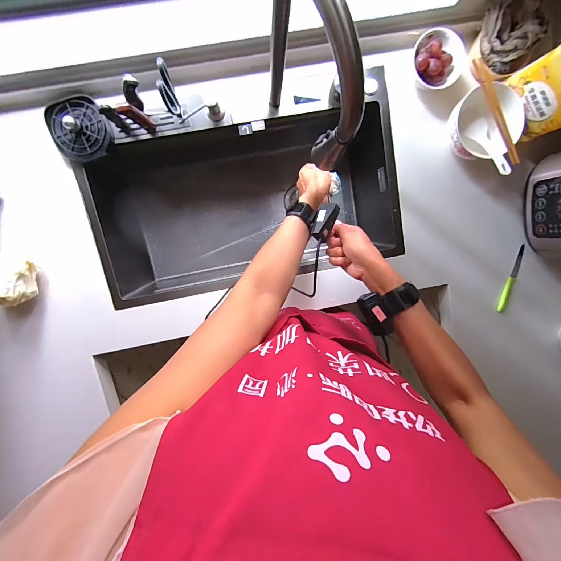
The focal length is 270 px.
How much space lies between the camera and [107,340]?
2.313 feet

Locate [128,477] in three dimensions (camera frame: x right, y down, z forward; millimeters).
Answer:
(-90, 117, 162)

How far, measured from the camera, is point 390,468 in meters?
0.18

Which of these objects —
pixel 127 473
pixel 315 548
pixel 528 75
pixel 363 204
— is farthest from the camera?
pixel 363 204

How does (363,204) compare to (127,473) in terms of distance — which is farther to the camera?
(363,204)

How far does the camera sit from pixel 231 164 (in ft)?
2.99

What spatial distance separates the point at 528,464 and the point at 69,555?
38.5 cm

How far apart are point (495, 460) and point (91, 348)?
0.82 meters

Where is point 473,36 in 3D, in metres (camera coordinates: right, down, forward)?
(0.434, -0.550, 0.614)

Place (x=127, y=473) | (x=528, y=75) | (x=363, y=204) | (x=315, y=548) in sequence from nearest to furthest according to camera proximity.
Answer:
(x=315, y=548)
(x=127, y=473)
(x=528, y=75)
(x=363, y=204)

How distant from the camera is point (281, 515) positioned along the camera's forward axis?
0.500 feet

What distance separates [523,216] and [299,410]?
80.4 cm

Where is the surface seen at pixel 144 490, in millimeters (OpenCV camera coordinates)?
(-78, 121, 157)

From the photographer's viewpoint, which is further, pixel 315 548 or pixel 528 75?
pixel 528 75

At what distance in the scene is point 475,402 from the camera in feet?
1.18

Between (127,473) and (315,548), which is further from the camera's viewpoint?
(127,473)

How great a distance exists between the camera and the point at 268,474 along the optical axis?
0.557 ft

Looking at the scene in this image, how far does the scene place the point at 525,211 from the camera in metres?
0.68

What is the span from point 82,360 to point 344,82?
32.23 inches

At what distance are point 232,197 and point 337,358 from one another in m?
0.78

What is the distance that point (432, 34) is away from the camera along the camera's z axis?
22.49 inches

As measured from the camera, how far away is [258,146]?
0.89m

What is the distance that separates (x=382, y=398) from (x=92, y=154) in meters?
0.73
